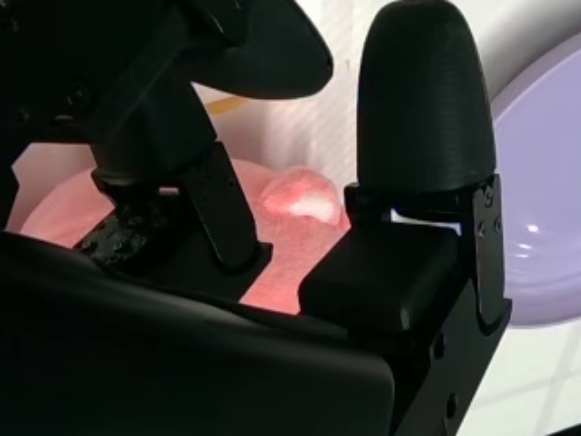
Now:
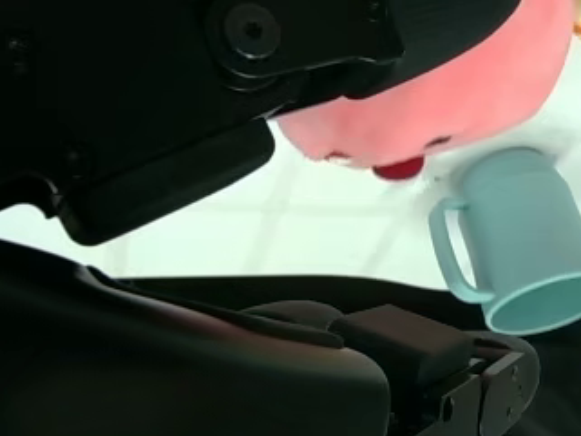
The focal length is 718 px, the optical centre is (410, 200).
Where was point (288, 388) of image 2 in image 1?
on the gripper
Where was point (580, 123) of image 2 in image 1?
out of view
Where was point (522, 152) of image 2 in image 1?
out of view
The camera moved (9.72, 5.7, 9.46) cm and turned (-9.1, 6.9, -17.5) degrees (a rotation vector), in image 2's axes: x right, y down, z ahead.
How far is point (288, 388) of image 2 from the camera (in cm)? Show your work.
Match in image 1: it moves with the camera, so can't triangulate
Estimated depth ≈ 7.5 cm
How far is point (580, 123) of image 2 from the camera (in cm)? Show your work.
Match in image 1: out of view, so can't triangulate
Estimated depth ≈ 43.5 cm
